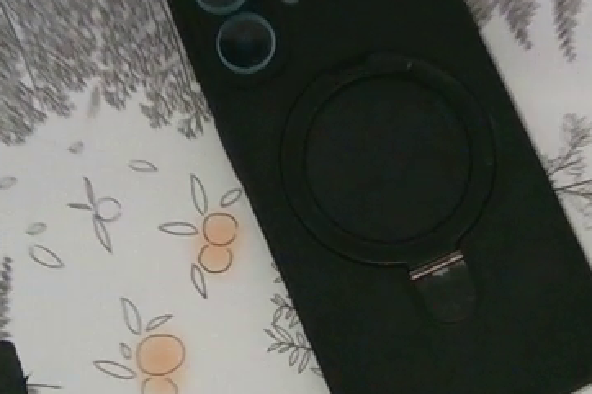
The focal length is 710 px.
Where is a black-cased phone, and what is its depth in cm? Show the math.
Location: (455, 314)
Edge pixels: (260, 222), (516, 109)
Apparent span = sqrt((516 - 260)**2 + (222 - 109)**2) = 280 px
Real span ~ 7.4 cm
Distance = focal length * real span / apparent span = 710 * 7.4 / 280 = 18.8 cm
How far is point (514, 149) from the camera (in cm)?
18.9
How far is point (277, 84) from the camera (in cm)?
18.9
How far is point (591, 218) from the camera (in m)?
0.197
